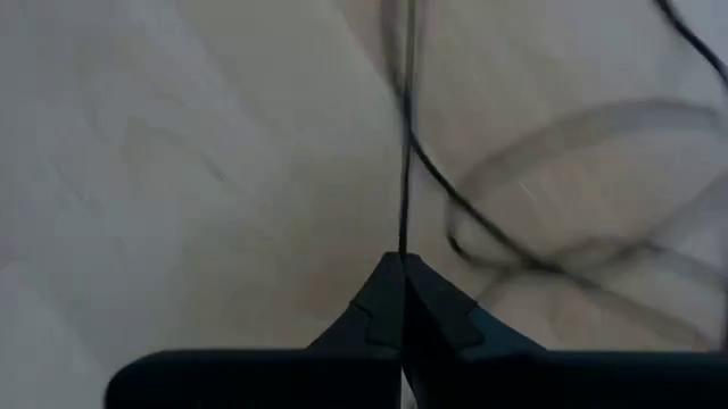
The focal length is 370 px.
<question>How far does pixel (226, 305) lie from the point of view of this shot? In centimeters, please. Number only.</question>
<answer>11.9</answer>
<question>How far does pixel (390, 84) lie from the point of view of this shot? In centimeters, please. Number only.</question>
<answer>11.9</answer>
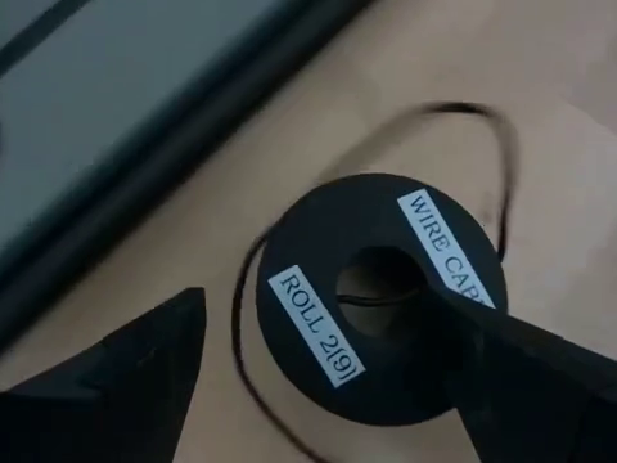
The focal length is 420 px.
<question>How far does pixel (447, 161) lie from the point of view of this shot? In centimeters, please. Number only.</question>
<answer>15.3</answer>
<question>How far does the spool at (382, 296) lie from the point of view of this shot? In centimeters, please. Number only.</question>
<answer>12.4</answer>
